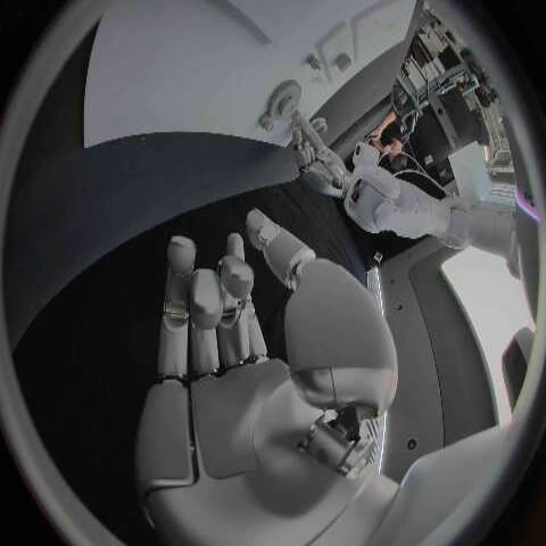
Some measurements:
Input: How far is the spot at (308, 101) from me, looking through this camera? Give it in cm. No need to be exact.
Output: 22
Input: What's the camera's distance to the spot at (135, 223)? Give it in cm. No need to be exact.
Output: 18
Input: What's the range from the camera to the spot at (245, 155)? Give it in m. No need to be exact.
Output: 0.28
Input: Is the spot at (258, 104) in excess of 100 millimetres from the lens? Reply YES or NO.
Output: YES.
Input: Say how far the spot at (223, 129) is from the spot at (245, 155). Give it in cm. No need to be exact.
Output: 11
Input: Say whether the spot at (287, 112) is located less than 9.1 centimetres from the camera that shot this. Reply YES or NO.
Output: NO.
